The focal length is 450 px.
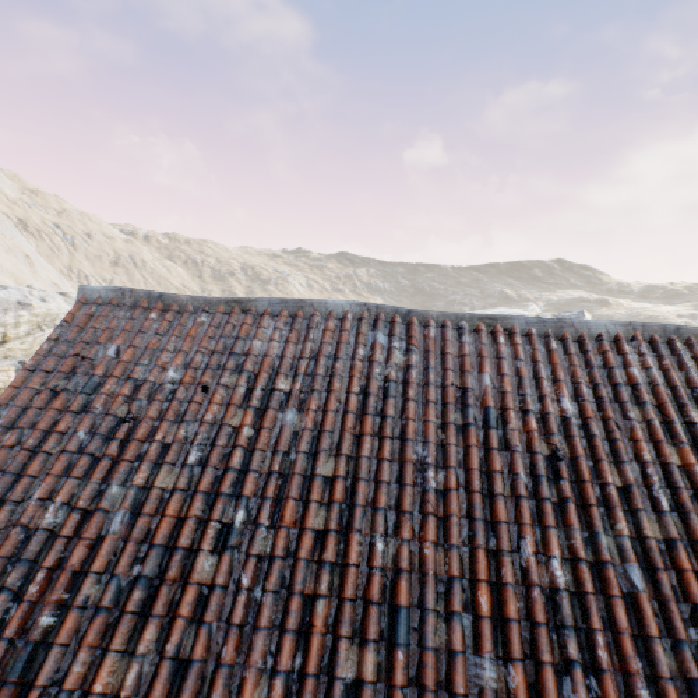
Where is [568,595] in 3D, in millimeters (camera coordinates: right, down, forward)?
(1561, 1743, 3133)

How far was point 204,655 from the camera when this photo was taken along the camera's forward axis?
301cm

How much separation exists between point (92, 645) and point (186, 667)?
66cm

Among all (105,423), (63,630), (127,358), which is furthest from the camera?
(127,358)

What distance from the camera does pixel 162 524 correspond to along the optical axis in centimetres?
357

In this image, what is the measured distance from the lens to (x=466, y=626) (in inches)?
120

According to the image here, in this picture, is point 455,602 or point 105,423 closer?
point 455,602

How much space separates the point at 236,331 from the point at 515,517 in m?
3.36

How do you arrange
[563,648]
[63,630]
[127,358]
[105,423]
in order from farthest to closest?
1. [127,358]
2. [105,423]
3. [63,630]
4. [563,648]

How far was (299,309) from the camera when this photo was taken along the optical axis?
5.18m

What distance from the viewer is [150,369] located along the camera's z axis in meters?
4.74

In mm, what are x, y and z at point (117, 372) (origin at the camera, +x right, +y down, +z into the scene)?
(-2337, 234, 4654)

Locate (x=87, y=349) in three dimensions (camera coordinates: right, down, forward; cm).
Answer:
(-281, 1, 494)

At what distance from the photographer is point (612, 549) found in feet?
11.0

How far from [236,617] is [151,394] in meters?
2.30

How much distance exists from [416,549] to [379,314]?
2.52 metres

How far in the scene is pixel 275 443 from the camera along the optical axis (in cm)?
406

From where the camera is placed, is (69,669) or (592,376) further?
(592,376)

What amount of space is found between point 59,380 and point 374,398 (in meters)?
3.17

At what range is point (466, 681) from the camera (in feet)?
9.33

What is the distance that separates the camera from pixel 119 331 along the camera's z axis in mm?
5111

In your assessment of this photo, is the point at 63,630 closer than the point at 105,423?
Yes

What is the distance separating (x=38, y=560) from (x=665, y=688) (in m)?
4.39
